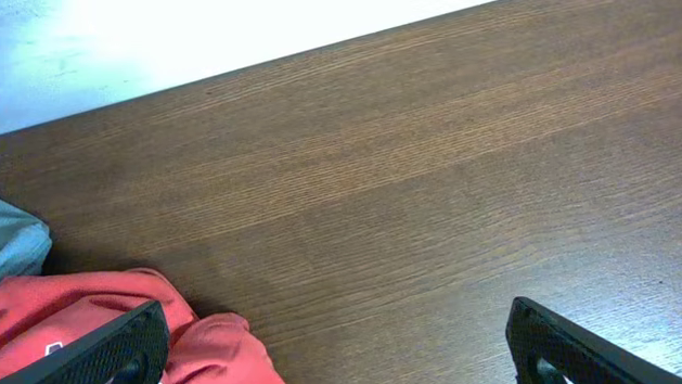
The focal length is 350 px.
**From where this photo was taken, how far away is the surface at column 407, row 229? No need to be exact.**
12 inches.

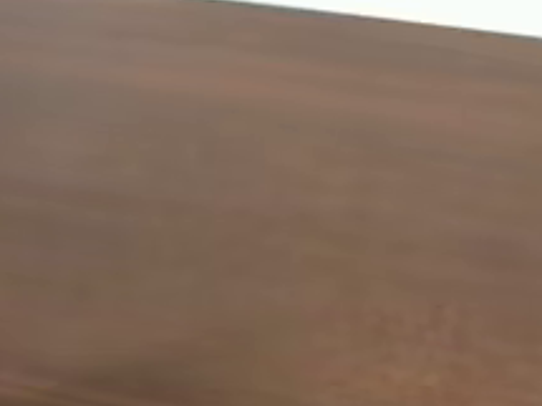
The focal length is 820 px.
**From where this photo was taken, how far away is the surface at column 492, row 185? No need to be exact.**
17 inches.

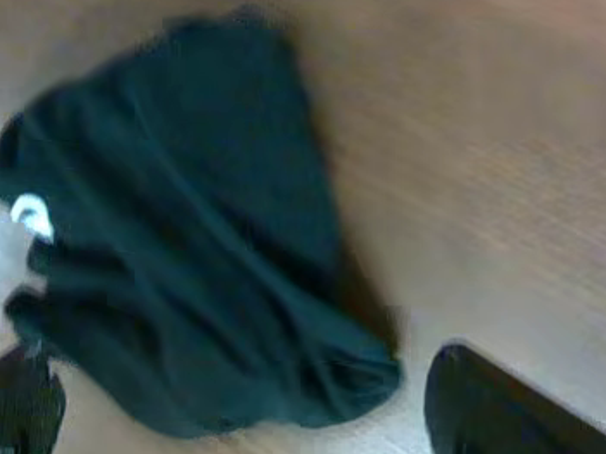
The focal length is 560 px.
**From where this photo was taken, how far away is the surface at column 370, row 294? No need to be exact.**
11 inches.

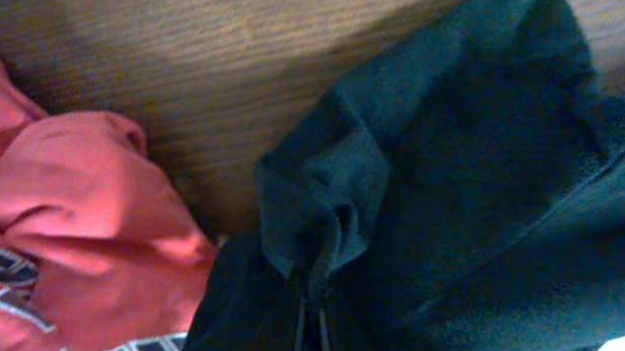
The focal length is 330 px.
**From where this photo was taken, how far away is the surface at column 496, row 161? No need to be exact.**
5 inches.

